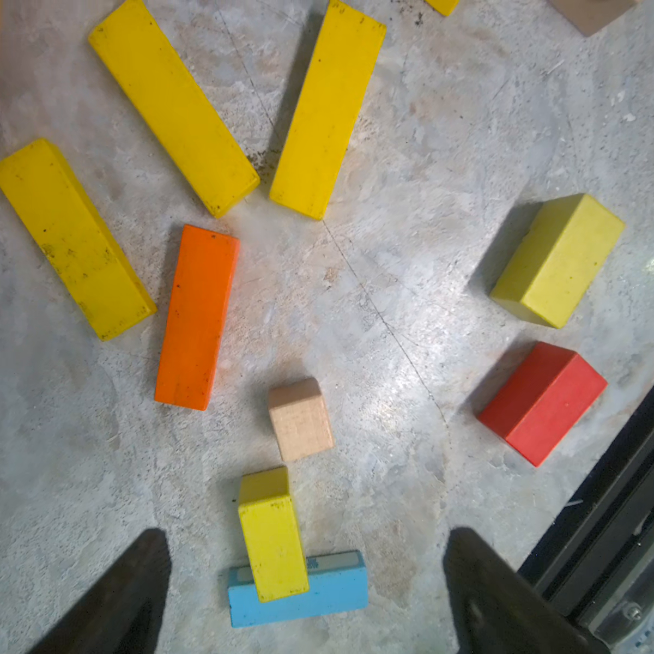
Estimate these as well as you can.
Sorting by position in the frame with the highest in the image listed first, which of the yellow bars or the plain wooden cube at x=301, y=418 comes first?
The yellow bars.
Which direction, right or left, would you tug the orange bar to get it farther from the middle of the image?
Left.
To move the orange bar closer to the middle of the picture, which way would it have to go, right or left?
Right.
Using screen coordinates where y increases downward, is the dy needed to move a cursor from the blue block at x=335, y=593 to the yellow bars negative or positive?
Negative.
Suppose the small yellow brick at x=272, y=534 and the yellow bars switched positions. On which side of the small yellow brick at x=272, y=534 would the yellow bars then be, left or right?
Right.
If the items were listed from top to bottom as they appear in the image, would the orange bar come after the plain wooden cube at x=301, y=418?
No.
